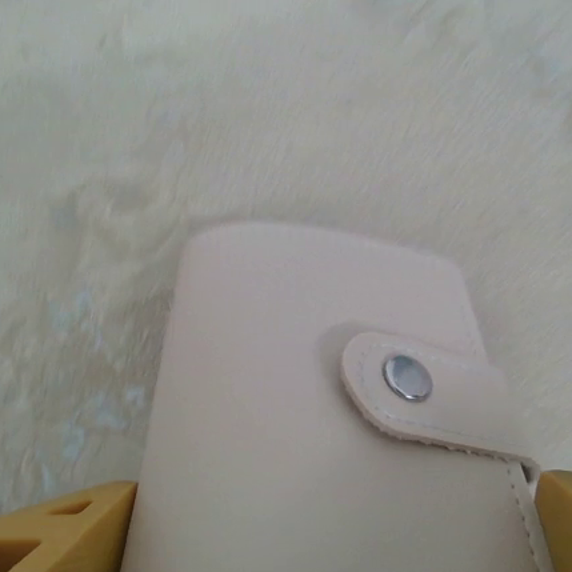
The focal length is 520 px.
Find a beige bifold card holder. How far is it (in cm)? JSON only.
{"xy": [339, 471], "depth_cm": 8.5}
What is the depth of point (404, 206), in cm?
16.2
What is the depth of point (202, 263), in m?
0.111
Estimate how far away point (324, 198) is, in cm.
16.2
